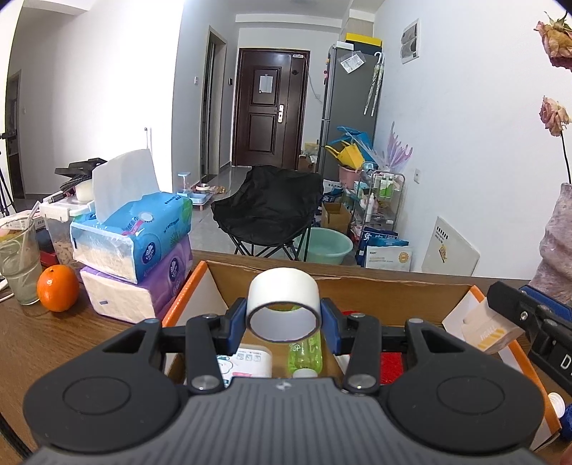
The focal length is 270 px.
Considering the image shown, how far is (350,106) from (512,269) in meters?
2.315

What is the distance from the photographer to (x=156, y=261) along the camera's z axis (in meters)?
0.262

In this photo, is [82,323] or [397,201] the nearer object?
[82,323]

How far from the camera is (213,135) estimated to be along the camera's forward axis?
11.513 feet

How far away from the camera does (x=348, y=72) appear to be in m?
2.282

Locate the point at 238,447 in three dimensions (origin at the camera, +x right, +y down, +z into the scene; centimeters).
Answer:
(-0.9, 3.9, 3.8)

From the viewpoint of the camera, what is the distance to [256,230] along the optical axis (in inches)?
53.57

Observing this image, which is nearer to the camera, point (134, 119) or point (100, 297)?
point (100, 297)

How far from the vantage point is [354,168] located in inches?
90.49

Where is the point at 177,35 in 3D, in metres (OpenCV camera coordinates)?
(-0.979, -1.856, 1.767)

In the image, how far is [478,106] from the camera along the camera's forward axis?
2.789 feet

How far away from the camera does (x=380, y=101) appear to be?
2.366m

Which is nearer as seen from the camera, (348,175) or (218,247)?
(218,247)

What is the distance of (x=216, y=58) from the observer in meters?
3.109

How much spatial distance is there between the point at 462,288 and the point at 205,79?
345.5 centimetres

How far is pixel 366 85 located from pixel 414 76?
2.977 feet

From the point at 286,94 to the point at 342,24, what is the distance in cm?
152.5

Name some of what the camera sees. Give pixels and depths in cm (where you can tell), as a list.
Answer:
- wooden table (36, 343)
- white tape roll (282, 295): 13.2 cm
- open cardboard box (358, 284): 27.7 cm
- green bottle (306, 352): 22.9 cm
- white packet (247, 361): 19.6 cm
- glass (18, 261)
